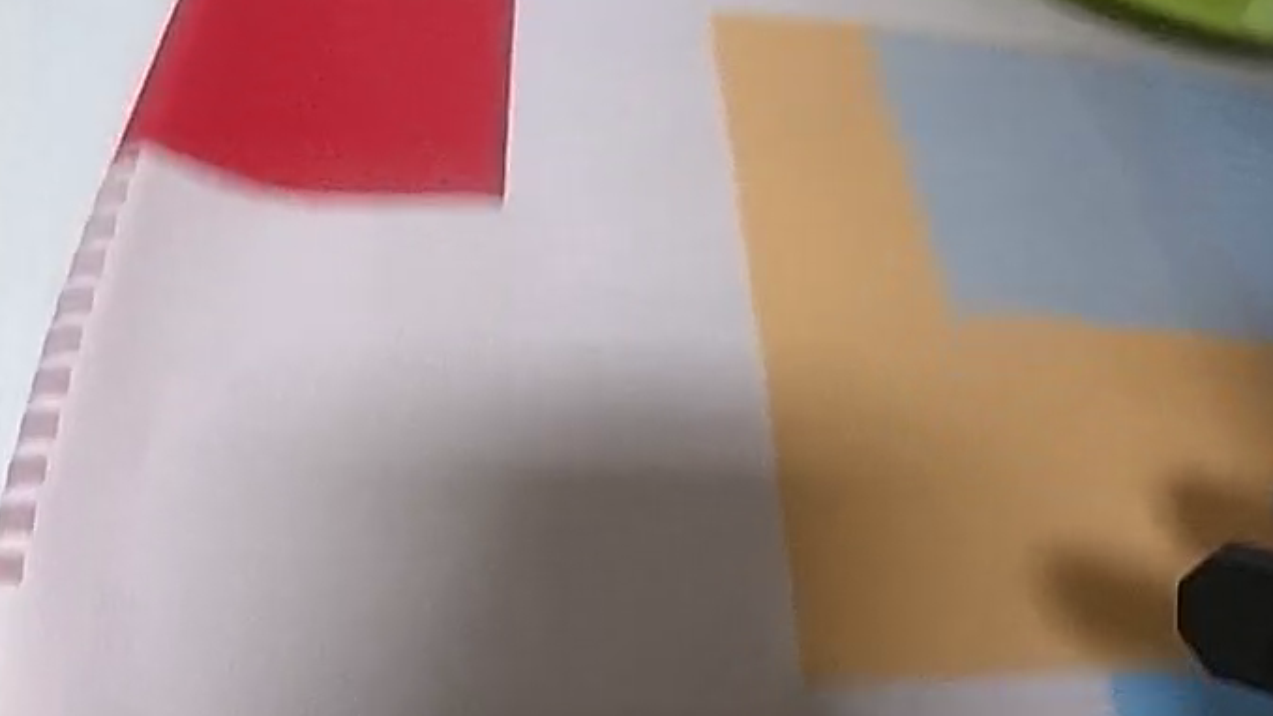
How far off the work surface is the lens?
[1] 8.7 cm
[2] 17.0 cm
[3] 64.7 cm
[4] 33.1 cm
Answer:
2
